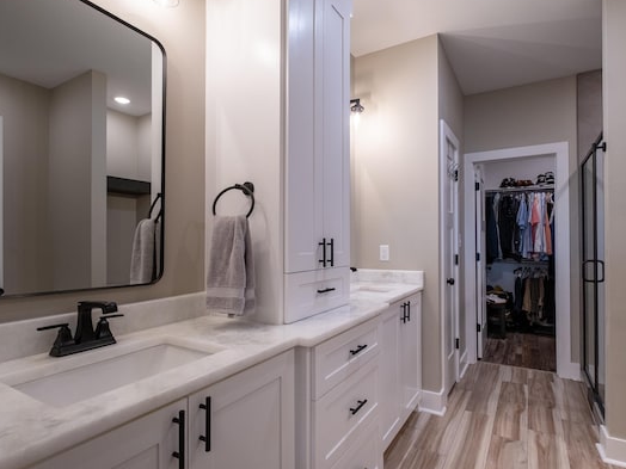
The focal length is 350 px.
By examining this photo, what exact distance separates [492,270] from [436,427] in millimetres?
3403

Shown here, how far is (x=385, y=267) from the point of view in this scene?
2688 millimetres

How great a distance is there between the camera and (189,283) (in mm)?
1529

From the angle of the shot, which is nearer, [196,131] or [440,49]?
[196,131]

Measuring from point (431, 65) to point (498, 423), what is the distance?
2597mm

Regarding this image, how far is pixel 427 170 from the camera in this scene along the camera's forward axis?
2.50 m

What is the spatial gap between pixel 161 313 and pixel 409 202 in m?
1.86

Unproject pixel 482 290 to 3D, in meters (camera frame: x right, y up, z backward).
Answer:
(1.84, -0.61, -3.62)

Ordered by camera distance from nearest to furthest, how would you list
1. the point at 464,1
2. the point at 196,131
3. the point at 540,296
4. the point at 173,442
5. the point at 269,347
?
the point at 173,442 → the point at 269,347 → the point at 196,131 → the point at 464,1 → the point at 540,296

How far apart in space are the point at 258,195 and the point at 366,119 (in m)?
1.68

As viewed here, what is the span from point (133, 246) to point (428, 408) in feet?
7.45

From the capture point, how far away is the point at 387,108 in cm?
270

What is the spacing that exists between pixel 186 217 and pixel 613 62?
2.45 metres

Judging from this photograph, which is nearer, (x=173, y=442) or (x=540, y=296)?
(x=173, y=442)

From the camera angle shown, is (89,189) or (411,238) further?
(411,238)

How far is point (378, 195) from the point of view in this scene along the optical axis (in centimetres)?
273

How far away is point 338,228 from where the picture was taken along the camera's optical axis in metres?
1.75

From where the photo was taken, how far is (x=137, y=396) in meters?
0.75

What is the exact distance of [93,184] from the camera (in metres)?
1.23

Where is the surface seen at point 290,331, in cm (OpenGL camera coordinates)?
(-8, -35, -127)

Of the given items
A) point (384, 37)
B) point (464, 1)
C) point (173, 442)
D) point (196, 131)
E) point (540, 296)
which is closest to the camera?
point (173, 442)

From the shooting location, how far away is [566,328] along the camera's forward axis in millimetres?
2984

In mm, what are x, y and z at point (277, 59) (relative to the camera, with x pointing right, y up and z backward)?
(-135, 698, -1400)
